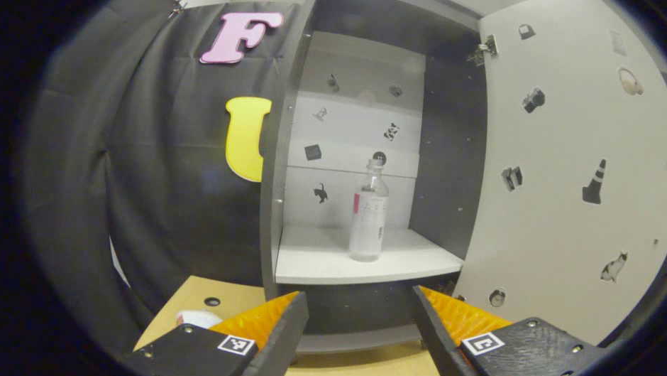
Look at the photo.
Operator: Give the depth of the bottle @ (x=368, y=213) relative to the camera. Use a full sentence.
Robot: The depth of the bottle @ (x=368, y=213) is 41.3 cm.
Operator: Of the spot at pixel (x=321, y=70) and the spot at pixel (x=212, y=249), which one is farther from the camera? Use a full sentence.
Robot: Of the pair the spot at pixel (x=212, y=249) and the spot at pixel (x=321, y=70), the one farther out is the spot at pixel (x=212, y=249).
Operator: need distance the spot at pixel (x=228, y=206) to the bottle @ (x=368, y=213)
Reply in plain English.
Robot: Straight-line distance, the spot at pixel (x=228, y=206) to the bottle @ (x=368, y=213): 54.9 cm.
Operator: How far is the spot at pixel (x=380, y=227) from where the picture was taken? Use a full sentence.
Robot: In camera coordinates, the spot at pixel (x=380, y=227) has a depth of 42.1 cm.
